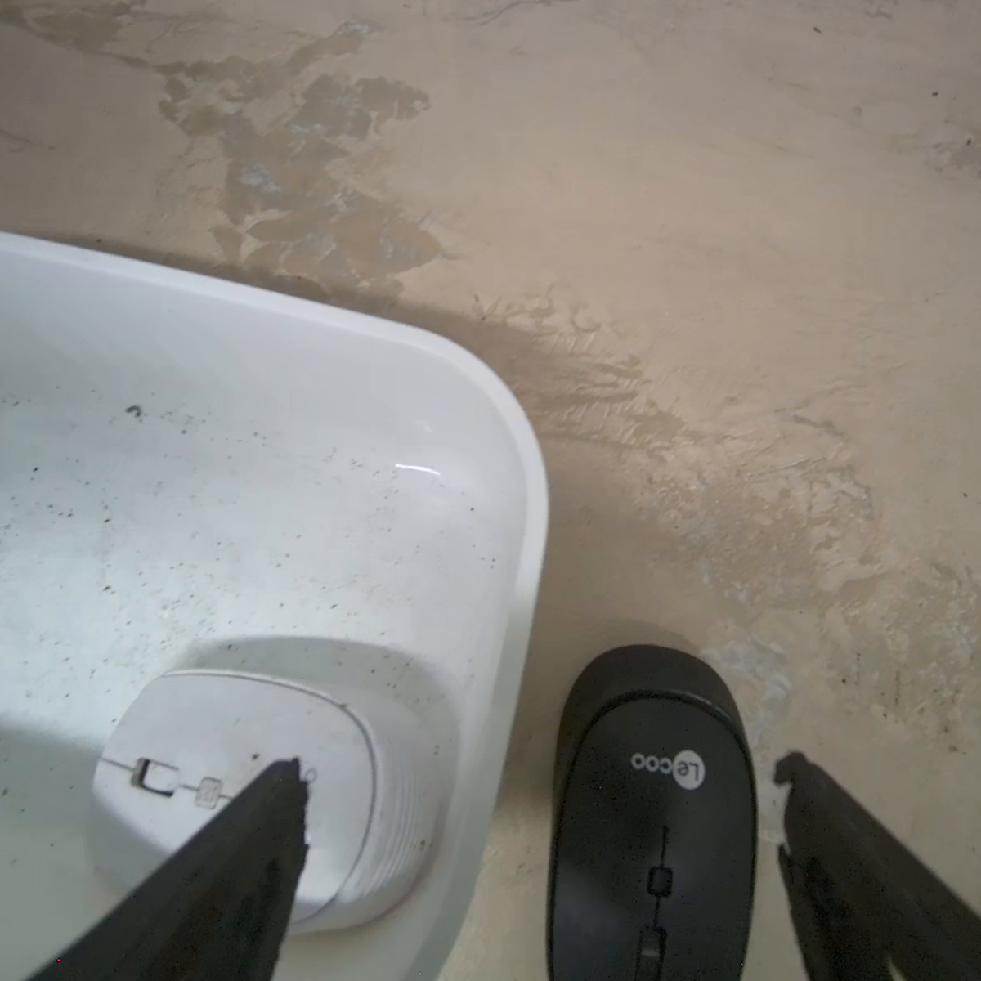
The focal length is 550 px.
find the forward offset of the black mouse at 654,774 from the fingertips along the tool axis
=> Close to 0.042 m.
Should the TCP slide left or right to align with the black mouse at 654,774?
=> Right!
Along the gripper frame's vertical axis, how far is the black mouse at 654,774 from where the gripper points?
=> Move 0.049 m down.
